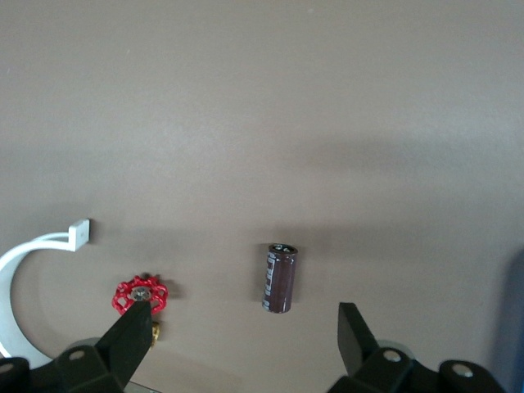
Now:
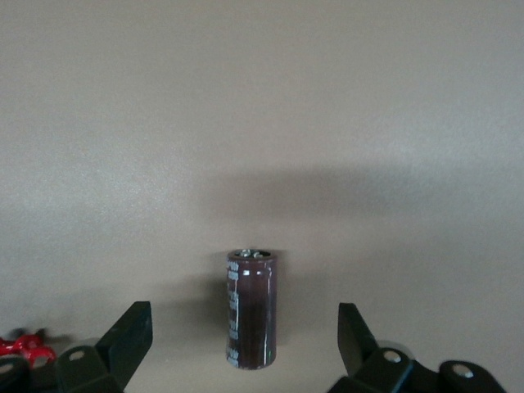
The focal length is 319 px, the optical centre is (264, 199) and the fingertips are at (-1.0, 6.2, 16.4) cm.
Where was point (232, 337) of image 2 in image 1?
[267, 294]
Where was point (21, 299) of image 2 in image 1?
[148, 256]
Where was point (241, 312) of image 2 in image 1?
[273, 282]
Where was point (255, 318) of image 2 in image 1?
[280, 286]
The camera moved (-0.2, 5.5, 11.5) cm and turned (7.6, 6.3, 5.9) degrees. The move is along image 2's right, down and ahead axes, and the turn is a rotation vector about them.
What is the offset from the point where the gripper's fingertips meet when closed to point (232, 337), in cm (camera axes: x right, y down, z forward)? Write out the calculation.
Match in image 1: (267, 294)
Lens distortion: small, but the shift is too small to rely on once the turn is undone
Estimated depth ≈ 17.5 cm
Right of the camera = (x − centre x) × depth / focal length = (232 − 264) × 17.5 / 319 = -1.8 cm
Down from the camera = (y − centre y) × depth / focal length = (337 − 199) × 17.5 / 319 = 7.6 cm
Offset = (right, down, depth) − fingertips = (-1.8, 7.6, 17.5) − (-1.0, 6.2, 16.4) = (-0.8, 1.4, 1.1) cm
Would the fingertips close on that exact spot? maybe
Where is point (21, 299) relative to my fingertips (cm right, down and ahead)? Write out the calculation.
Match in image 1: (148, 256)
Lens distortion: small
Corrected for the turn = (148, 256) rotated by (-7.6, -6.3, -5.9) degrees = (111, 320)
Disparity in x = 111 − 21 = 90 px
Pixels from centre = 111 − 264 = -153 px
Depth = (focal length × move right − pixels from centre × move ahead) / disparity = (319 × (-0.2) − (-153) × 11.5) / 90 = (-63.8 − (-1759.5)) / 90 = 1695.7 / 90 = 18.8 cm
Right of the camera ≈ -14.5 cm
Down from the camera ≈ 6.0 cm
Offset = (right, down, depth) − fingertips = (-14.5, 6.0, 18.8) − (-1.0, 6.2, 16.4) = (-13.5, -0.2, 2.4) cm
Would the fingertips close on that exact spot? no
